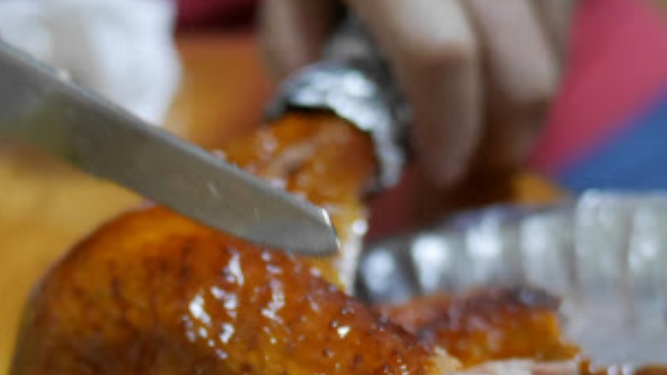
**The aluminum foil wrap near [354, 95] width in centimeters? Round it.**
A grasp on the aluminum foil wrap near [354, 95] requires a jaw opening of about 3 cm.

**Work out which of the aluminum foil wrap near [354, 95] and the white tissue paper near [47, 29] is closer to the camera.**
Checking the aluminum foil wrap near [354, 95] against the white tissue paper near [47, 29], the one with less depth is the aluminum foil wrap.

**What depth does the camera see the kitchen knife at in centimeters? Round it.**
The kitchen knife is at a depth of 34 cm.

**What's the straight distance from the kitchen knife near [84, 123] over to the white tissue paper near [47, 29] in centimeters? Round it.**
The white tissue paper near [47, 29] lies at a distance from the kitchen knife near [84, 123] of about 19 cm.

